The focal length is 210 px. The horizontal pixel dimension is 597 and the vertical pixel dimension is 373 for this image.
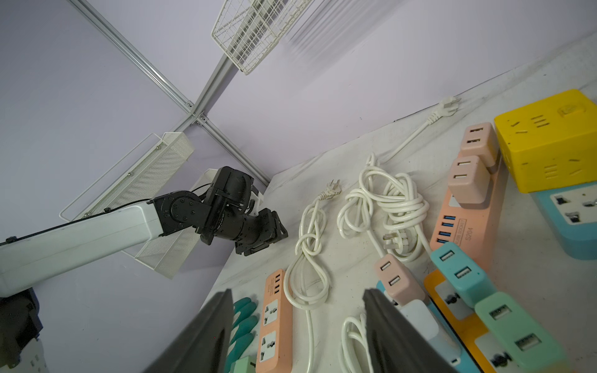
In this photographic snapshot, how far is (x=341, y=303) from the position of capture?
0.324 metres

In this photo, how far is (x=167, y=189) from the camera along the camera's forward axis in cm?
70.6

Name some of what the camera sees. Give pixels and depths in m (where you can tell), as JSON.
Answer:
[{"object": "pink strip", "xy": [469, 223], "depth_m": 0.239}, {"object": "yellow cube socket", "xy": [545, 142]}, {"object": "white cord", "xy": [311, 338]}, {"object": "pink plug", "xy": [399, 279], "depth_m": 0.212}, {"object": "white plug", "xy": [417, 318], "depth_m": 0.175}]

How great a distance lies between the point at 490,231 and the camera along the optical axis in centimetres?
23.0

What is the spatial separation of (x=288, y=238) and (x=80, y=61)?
0.792 metres

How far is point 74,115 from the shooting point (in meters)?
0.592

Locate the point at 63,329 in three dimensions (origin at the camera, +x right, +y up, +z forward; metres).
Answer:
(-0.559, -0.331, 0.504)

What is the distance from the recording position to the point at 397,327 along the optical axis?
7.1 cm

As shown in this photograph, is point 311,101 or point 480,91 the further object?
point 311,101

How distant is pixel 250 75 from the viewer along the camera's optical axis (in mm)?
612

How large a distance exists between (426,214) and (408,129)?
252 millimetres

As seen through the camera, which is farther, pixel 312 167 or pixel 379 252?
pixel 312 167

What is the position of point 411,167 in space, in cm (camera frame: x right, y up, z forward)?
(22.2, 2.7, 39.9)

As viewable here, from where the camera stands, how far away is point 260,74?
1.957 ft

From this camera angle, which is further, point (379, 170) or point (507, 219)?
point (379, 170)

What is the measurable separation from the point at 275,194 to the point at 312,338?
527 millimetres

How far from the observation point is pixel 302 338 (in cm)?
33.6

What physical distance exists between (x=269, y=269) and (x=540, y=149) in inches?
19.23
